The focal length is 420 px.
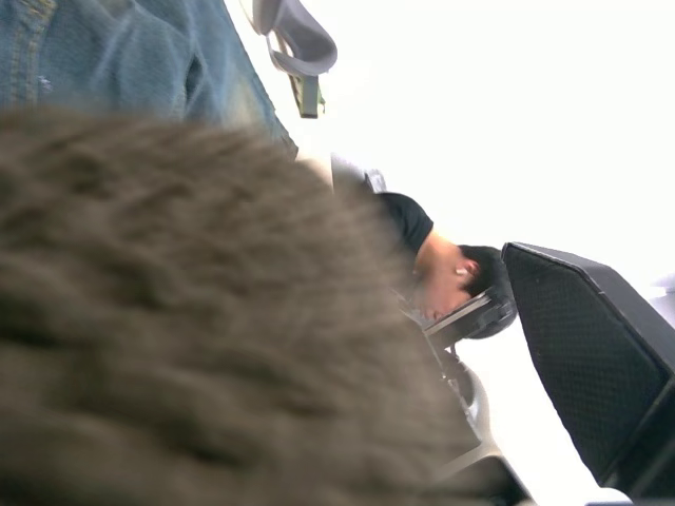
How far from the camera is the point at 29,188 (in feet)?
0.245

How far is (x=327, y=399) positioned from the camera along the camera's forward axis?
6.8 centimetres

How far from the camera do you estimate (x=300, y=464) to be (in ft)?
0.192

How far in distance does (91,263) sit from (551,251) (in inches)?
3.44

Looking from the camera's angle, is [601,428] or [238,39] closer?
[601,428]

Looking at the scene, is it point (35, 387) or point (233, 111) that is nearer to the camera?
point (35, 387)

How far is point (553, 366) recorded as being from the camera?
8.3 centimetres

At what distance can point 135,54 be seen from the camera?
0.249 metres

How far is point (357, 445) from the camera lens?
6.4 cm

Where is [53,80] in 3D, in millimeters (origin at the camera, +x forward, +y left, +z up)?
(198, 136, 82)

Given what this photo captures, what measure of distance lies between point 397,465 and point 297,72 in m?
0.616

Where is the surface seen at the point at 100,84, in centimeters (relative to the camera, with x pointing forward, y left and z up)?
(22.5, 12.8, 9.1)

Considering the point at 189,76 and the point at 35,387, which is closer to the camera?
the point at 35,387

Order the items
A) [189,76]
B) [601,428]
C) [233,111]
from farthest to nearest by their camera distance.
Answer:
[233,111] → [189,76] → [601,428]

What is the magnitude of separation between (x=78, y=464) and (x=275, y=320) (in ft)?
0.112

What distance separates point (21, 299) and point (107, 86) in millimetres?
213

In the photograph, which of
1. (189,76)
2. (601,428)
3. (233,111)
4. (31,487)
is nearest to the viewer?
(31,487)

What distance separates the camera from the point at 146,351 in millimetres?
61

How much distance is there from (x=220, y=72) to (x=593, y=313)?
1.150ft

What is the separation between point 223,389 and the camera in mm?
61

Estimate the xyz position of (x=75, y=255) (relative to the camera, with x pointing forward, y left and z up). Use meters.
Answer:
(0.067, 0.042, -0.001)

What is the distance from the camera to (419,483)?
63 mm
